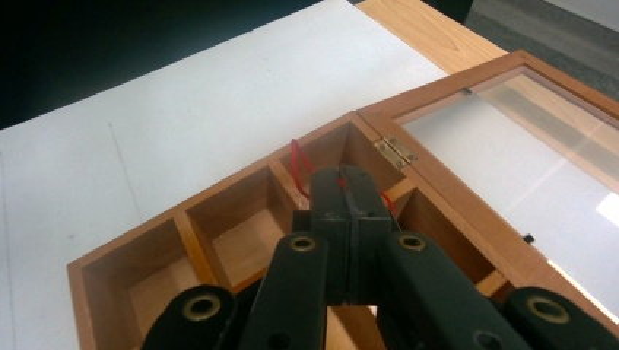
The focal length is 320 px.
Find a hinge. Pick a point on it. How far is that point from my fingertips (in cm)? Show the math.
Where the fingertips would meet: pixel (334, 193), depth ≈ 11.2 cm
Hinge: pixel (387, 145), depth ≈ 19.9 cm
Ahead = object depth - fingertip depth = 19.9 - 11.2 = 8.7 cm
Right of the fingertips ≈ 4.0 cm
Down from the fingertips ≈ -2.5 cm
Total distance = √(ahead² + right² + down²) = √(8.7² + 4.0² + (-2.5)²) = 9.9 cm
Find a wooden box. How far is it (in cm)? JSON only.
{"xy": [495, 258], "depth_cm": 15.6}
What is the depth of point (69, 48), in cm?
30.2
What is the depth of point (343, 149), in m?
0.231
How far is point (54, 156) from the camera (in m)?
0.277
